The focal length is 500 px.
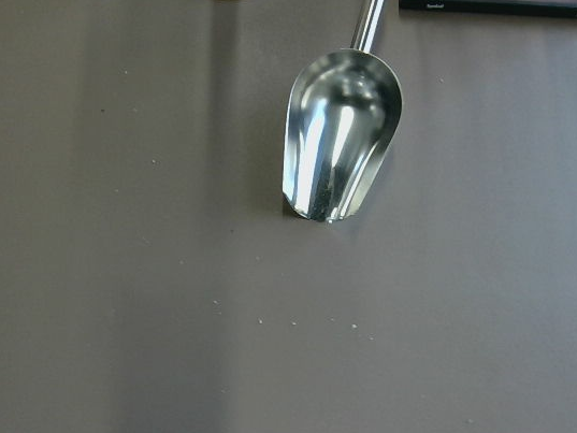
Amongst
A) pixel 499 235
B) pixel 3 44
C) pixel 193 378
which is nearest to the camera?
pixel 193 378

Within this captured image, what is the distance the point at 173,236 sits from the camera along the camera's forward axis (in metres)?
0.442

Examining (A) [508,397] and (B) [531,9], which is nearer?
(A) [508,397]

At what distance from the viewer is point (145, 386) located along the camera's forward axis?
415mm

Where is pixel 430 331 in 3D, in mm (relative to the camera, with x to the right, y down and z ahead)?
(122, 99, 430)

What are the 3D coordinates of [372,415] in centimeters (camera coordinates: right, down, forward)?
(7.0, 16.7, 41.4)

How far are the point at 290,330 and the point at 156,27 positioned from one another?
31.6 centimetres

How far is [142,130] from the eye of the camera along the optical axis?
1.515 feet

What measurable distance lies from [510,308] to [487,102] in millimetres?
191

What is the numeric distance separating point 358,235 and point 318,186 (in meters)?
0.057

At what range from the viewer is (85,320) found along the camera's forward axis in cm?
42.5

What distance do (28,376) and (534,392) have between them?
1.408 feet

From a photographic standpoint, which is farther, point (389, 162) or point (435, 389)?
point (389, 162)

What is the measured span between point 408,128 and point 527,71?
0.129 m

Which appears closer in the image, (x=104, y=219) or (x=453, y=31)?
(x=104, y=219)

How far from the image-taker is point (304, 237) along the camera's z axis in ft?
1.458

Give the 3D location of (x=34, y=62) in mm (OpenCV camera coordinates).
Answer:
(-244, -148, 473)

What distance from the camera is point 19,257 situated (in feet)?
1.425

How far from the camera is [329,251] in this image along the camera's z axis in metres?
0.442

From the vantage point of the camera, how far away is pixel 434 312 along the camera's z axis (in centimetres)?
43.3

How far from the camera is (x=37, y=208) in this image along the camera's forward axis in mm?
444

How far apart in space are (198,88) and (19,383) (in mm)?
305

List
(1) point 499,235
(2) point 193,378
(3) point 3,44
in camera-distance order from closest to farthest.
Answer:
(2) point 193,378 < (1) point 499,235 < (3) point 3,44
